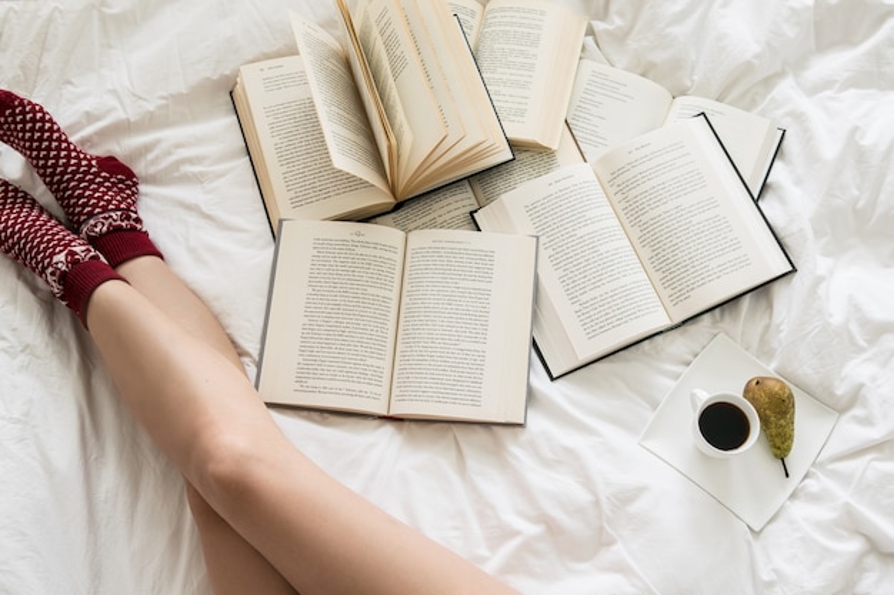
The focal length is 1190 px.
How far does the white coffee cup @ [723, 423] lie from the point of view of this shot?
approximately 125.9 centimetres
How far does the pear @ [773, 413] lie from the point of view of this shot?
approximately 126.1 centimetres
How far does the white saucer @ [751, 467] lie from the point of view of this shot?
approximately 128.5 centimetres
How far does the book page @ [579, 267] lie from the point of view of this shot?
approximately 137.0 centimetres
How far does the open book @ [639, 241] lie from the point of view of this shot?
approximately 138.5 centimetres
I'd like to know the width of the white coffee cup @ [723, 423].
approximately 7.2 centimetres
